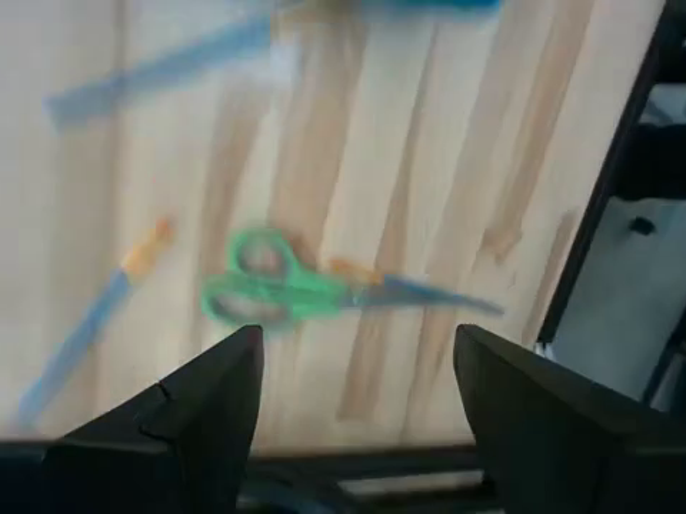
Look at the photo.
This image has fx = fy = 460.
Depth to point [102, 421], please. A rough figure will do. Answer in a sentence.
The scene depth at point [102, 421] is 0.06 meters.

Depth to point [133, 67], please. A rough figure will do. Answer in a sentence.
The scene depth at point [133, 67] is 0.25 meters.

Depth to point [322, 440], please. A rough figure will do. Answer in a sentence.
The scene depth at point [322, 440] is 0.39 meters.

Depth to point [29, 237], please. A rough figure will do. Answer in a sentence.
The scene depth at point [29, 237] is 0.26 meters.

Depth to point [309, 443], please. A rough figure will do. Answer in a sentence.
The scene depth at point [309, 443] is 0.39 meters.

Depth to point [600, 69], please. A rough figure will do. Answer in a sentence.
The scene depth at point [600, 69] is 0.36 meters.

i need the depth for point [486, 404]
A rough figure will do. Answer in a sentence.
The estimated depth of point [486, 404] from the camera is 0.09 meters.

